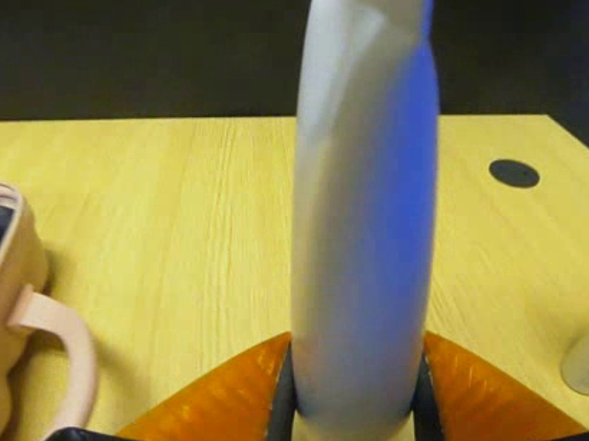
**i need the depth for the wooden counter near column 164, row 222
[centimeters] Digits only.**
34.0

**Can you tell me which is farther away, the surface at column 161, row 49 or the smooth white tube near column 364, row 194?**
surface at column 161, row 49

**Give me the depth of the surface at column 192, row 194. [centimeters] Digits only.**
36.9

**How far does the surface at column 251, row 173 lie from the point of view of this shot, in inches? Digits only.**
15.5

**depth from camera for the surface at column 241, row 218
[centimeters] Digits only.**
34.5

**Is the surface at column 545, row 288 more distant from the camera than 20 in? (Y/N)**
N

